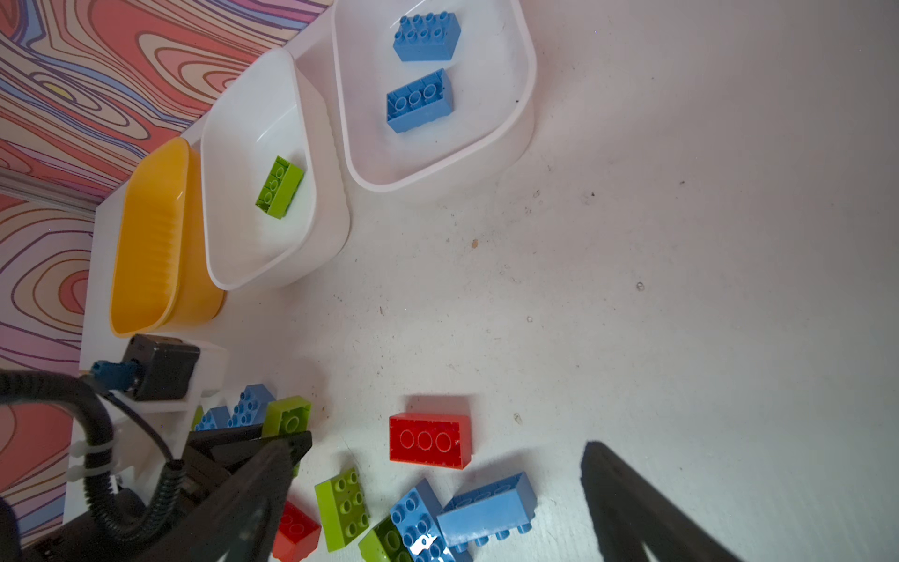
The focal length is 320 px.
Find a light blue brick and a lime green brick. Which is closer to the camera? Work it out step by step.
Light blue brick: at (413, 513), depth ≈ 24.3 cm
Lime green brick: at (338, 492), depth ≈ 26.8 cm
Depths: 24.3 < 26.8
Closer to the camera: light blue brick
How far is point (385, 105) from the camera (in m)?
0.345
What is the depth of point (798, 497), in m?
0.170
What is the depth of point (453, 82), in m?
0.314
